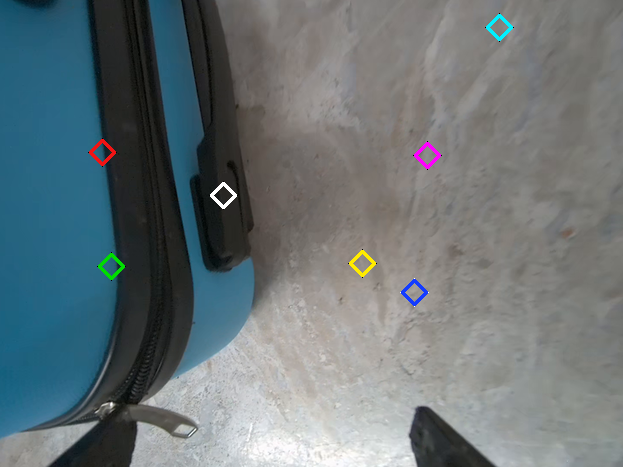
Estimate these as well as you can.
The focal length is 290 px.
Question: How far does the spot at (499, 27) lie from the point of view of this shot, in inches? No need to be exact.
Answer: 7

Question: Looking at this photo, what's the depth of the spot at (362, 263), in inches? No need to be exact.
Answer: 7

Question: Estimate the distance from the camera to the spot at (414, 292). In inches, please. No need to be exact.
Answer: 7

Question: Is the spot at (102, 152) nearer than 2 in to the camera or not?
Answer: No.

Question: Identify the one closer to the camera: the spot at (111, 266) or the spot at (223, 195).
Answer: spot at (111, 266)

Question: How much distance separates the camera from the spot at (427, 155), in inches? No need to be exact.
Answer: 7

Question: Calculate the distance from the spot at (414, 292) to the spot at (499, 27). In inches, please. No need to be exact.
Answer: 5

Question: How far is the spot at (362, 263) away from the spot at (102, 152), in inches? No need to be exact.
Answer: 6

